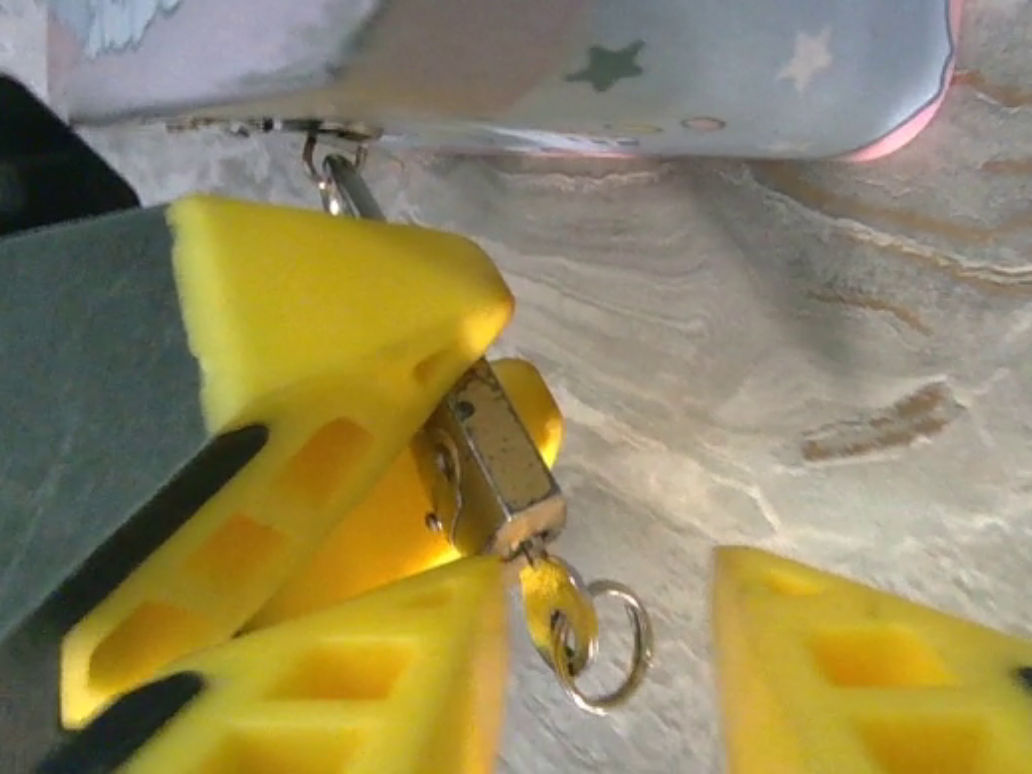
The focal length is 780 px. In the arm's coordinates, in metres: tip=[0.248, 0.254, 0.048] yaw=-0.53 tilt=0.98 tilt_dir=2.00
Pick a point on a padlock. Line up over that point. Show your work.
Padlock: pixel (490, 458)
Spot straight below the gripper: (609, 591)
Gap right in the image ≈ -0.008 m
Gap up in the image ≈ 0.016 m
Image right, in the arm's axes = (cos(yaw), sin(yaw)) = (cos(-0.53), sin(-0.53)) = (0.863, -0.506)
Image up, in the arm's axes = (-sin(yaw), cos(yaw)) = (0.506, 0.863)
Move = gap right × image right + gap up × image up = -0.008 × (0.863, -0.506) + 0.016 × (0.506, 0.863) = (0.001, 0.018) m
Goal = tip + move = (0.248, 0.254) + (0.001, 0.018) = (0.249, 0.272) m
Distance to move = √(0.001² + 0.018²) = 0.018 m
Lined up already (within 0.02 m)? 0.018 < 0.02, so yes
